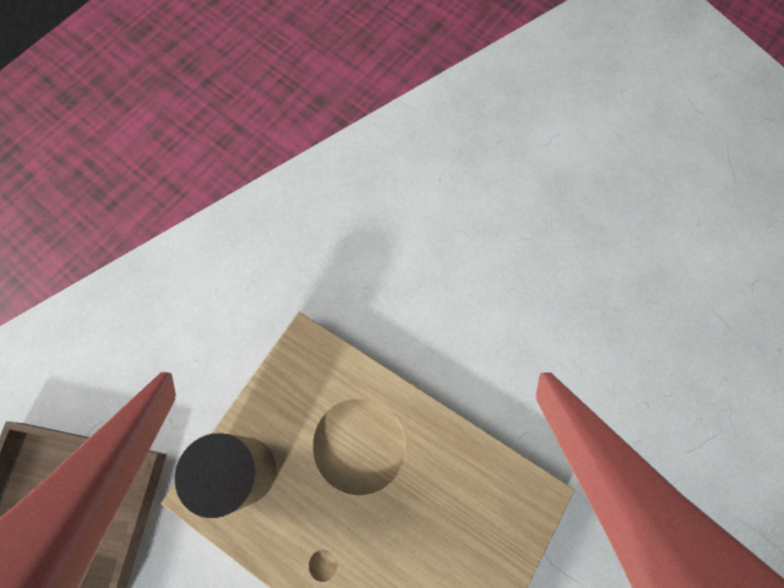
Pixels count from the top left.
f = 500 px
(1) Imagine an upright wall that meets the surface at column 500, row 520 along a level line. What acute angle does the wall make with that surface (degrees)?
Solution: roughly 90°
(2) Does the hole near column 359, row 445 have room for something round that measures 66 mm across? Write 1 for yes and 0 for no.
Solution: 0
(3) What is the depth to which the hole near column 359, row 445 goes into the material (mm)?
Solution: roughly 6 mm
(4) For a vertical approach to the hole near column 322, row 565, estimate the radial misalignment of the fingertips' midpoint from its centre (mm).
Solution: roughly 67 mm
